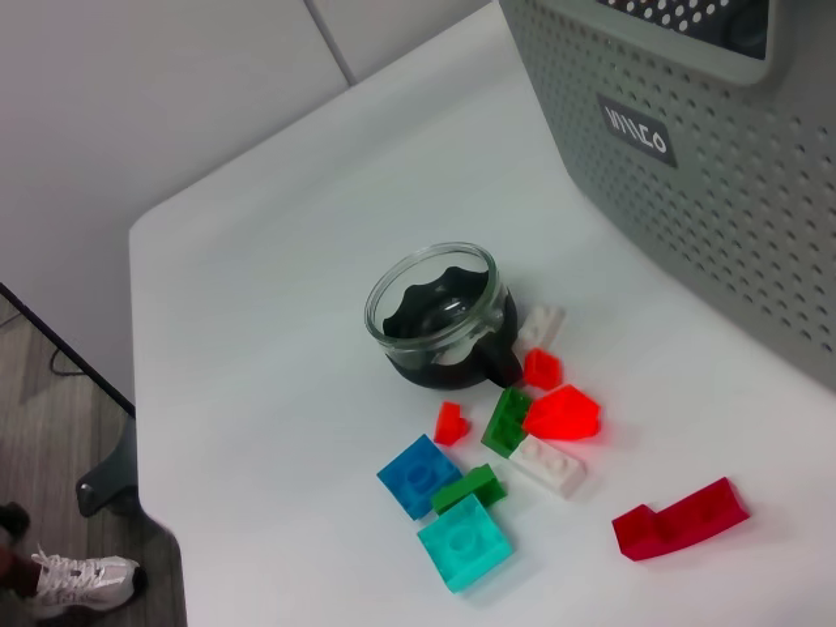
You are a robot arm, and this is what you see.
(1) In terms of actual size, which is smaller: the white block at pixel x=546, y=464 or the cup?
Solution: the white block
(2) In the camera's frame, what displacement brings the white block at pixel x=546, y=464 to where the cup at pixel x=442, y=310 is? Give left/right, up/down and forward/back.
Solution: left: 4.5cm / up: 7.0cm / forward: 8.8cm
